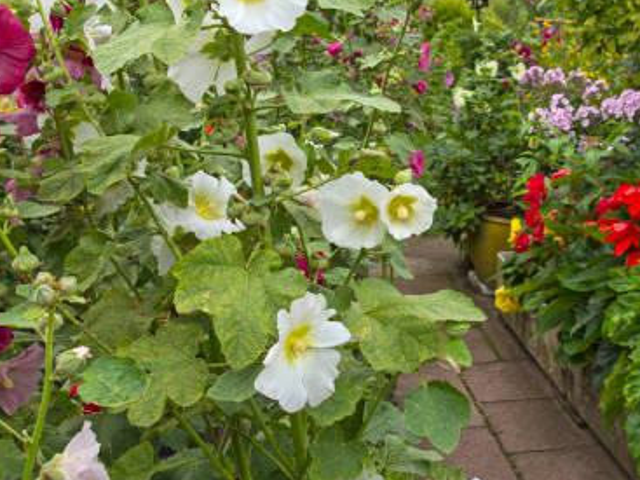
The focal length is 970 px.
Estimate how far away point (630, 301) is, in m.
2.06
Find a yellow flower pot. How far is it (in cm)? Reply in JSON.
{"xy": [489, 245], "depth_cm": 366.8}
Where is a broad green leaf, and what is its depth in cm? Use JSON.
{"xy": [168, 370], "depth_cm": 93.6}
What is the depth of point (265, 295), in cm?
91.4
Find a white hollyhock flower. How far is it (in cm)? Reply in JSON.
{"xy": [302, 355], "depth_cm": 93.3}
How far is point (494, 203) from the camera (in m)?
3.79
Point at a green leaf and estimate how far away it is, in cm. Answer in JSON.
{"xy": [234, 297], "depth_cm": 90.1}
